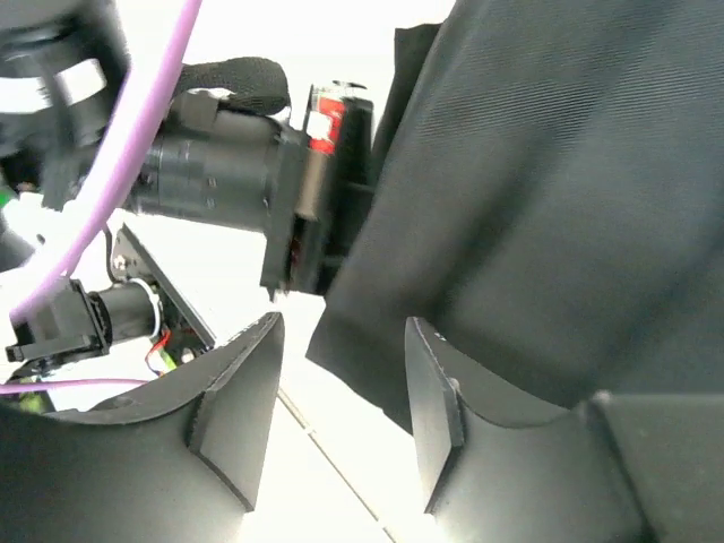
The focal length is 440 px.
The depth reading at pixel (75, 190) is 7.1 inches.
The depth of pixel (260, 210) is 7.9 inches.
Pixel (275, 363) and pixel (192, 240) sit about 12.8 inches from each other.
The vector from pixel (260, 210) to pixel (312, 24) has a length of 6.4 inches.
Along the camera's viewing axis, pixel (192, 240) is 16.8 inches out.
